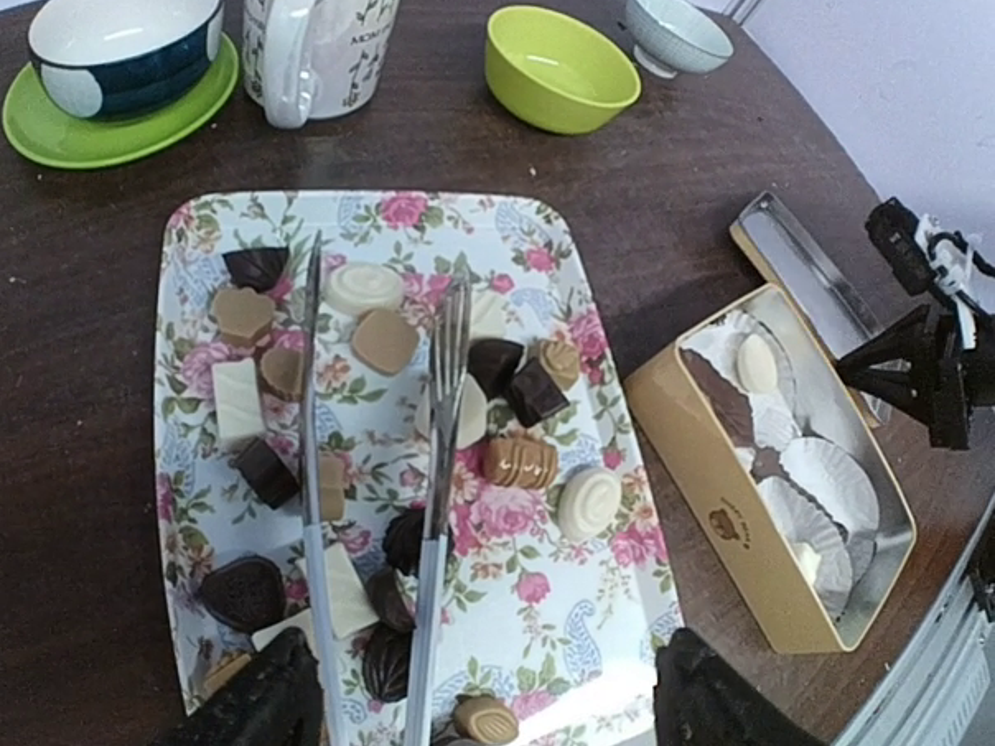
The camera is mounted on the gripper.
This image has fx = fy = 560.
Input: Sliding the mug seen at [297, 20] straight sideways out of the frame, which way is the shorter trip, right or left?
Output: left
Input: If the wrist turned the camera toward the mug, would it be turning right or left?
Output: left
